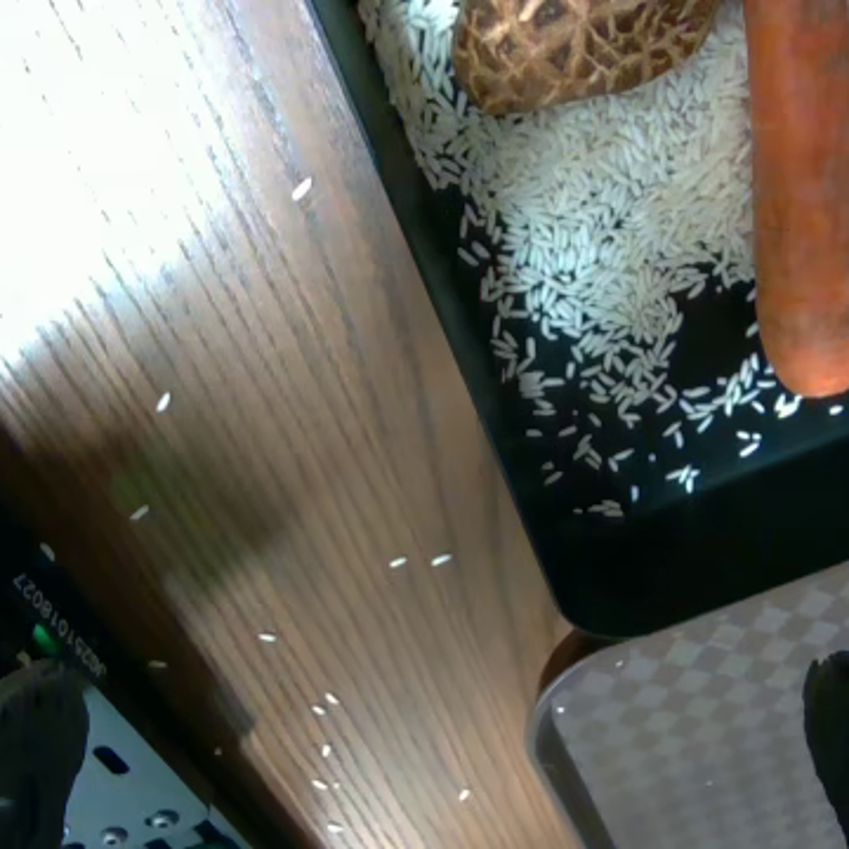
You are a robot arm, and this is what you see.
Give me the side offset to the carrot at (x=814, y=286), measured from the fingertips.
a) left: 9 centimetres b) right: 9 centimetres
b
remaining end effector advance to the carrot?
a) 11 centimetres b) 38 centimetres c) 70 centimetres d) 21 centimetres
a
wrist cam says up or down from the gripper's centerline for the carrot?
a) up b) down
a
